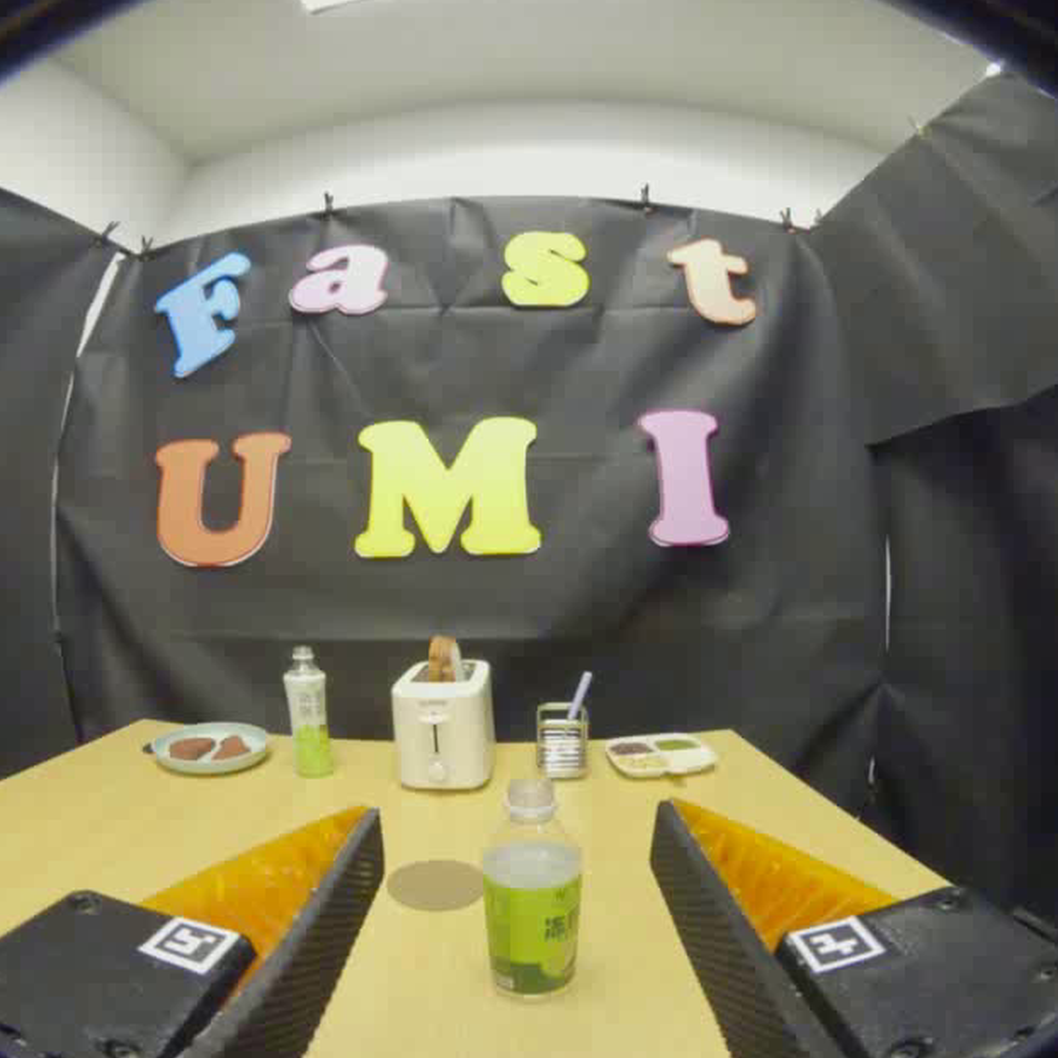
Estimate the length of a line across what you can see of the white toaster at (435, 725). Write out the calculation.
Real size ~ 12.6 cm
Edges: (394, 727), (492, 723)
Apparent size = sqrt((492 - 394)**2 + (727 - 723)**2) = 98 px
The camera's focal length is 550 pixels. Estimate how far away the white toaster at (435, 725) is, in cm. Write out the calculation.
Distance = focal length * real size / apparent size = 550 * 12.6 / 98 = 70.7 cm
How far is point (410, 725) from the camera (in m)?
0.663
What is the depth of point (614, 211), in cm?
102.7
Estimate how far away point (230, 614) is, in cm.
94.3
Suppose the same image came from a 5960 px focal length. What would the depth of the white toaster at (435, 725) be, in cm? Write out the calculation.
Distance = focal length * real size / apparent size = 5960 * 12.6 / 98 = 766.3 cm
